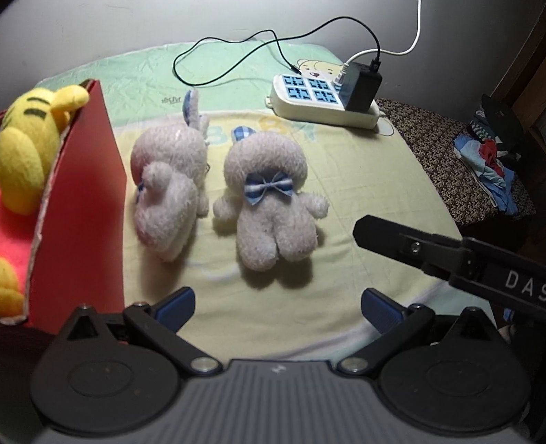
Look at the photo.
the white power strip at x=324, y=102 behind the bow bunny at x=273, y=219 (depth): 12.3 cm.
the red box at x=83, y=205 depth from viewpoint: 13.6 cm.
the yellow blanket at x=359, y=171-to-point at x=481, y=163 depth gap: 22.5 cm.
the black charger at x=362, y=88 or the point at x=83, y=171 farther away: The black charger at x=362, y=88.
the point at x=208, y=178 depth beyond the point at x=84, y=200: 13.2 cm.
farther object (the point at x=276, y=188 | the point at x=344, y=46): The point at x=344, y=46.
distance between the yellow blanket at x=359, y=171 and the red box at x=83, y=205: 30.4 cm.
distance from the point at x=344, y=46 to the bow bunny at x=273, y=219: 61.4 cm.
